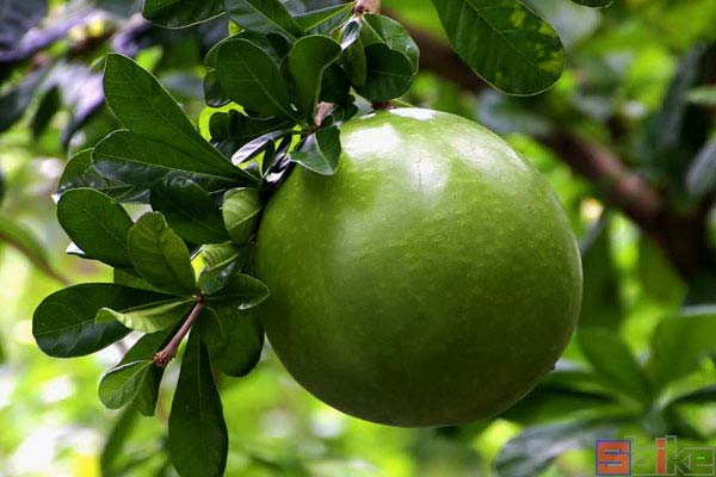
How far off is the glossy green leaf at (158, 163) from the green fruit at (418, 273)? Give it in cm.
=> 15.0 centimetres
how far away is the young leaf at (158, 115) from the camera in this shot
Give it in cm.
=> 73.4 centimetres
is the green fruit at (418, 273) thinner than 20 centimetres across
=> yes
